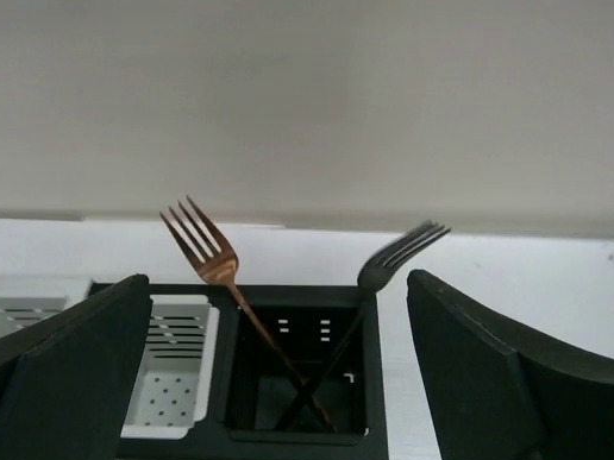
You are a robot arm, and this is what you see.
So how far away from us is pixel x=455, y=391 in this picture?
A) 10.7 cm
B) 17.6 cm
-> A)
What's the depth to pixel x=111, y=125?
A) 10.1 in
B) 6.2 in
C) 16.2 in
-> C)
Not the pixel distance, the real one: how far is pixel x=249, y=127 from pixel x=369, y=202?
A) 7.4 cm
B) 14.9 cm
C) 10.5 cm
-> B)
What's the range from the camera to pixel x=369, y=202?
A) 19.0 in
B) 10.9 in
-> A)
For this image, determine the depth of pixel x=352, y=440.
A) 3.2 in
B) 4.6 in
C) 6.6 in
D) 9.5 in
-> D)
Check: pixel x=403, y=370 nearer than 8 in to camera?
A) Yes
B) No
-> B)
